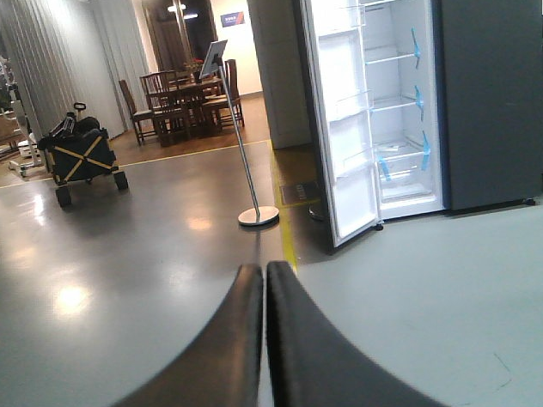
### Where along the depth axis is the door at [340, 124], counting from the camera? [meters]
roughly 2.0 m

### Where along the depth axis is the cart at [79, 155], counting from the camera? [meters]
roughly 3.9 m

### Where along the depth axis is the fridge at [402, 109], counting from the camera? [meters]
roughly 2.6 m

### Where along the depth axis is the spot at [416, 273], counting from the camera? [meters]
roughly 1.9 m

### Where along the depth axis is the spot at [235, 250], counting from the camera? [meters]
roughly 2.4 m

